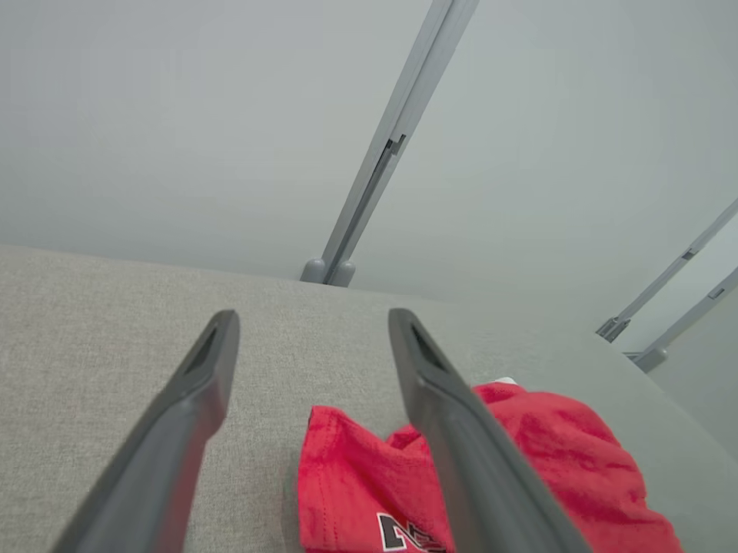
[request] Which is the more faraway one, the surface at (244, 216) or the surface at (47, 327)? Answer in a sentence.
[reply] Of the surface at (244, 216) and the surface at (47, 327), the one with the larger depth is the surface at (244, 216).
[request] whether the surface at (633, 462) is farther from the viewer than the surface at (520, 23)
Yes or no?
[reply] no
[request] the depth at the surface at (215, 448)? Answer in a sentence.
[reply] The surface at (215, 448) appears at a camera distance of 8.7 inches.
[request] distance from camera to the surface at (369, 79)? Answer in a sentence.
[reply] The picture puts the surface at (369, 79) at a depth of 21.7 inches.
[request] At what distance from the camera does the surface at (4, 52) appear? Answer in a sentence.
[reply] The surface at (4, 52) appears at a camera distance of 13.9 inches.
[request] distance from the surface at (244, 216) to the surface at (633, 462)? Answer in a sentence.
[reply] In the real scene, the surface at (244, 216) and the surface at (633, 462) are separated by 21.9 inches, point to point.
